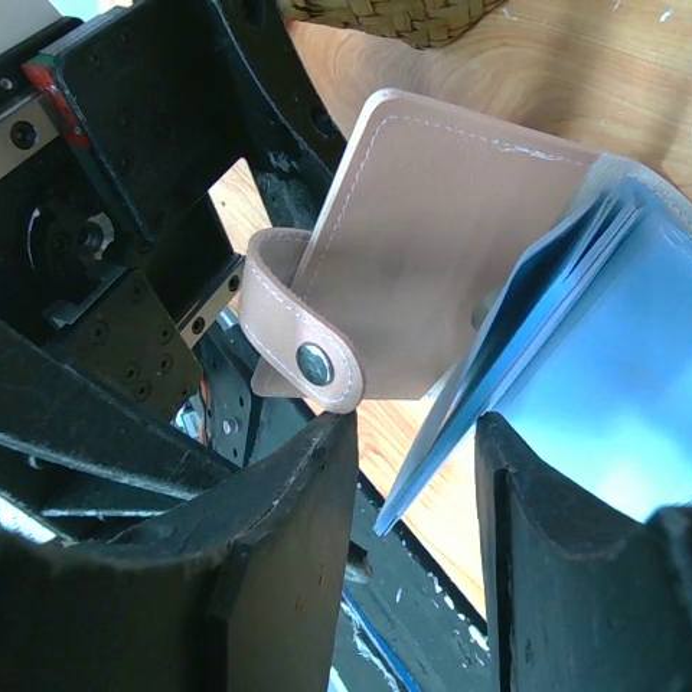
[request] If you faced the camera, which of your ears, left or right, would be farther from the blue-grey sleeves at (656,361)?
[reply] Right.
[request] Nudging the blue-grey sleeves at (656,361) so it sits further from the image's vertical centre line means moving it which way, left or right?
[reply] Right.
